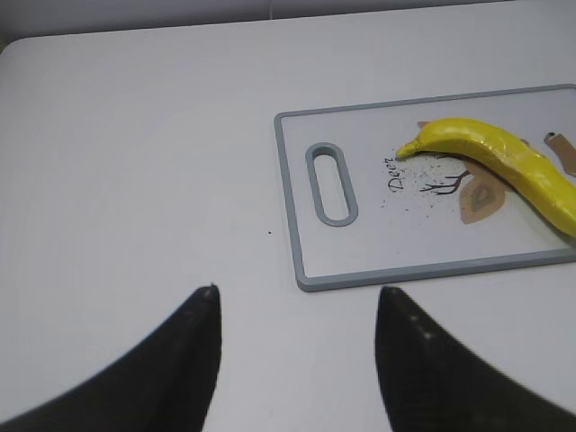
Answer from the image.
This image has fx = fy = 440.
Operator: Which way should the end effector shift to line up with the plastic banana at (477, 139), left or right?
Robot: right
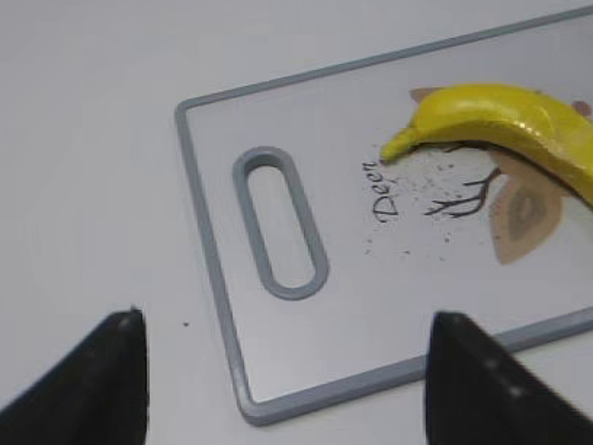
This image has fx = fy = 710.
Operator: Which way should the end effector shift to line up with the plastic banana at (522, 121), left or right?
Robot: right
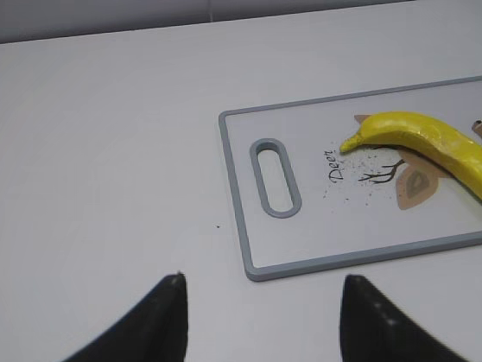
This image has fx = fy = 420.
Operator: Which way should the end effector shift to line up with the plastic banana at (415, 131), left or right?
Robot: right
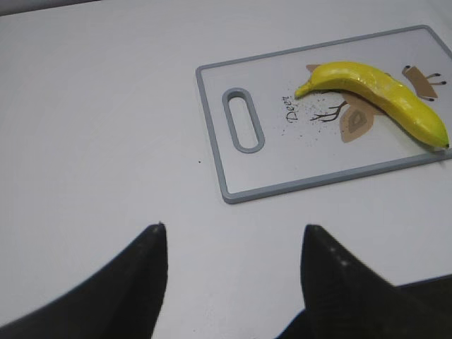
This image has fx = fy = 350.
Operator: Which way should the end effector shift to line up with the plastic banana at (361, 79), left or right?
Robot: right
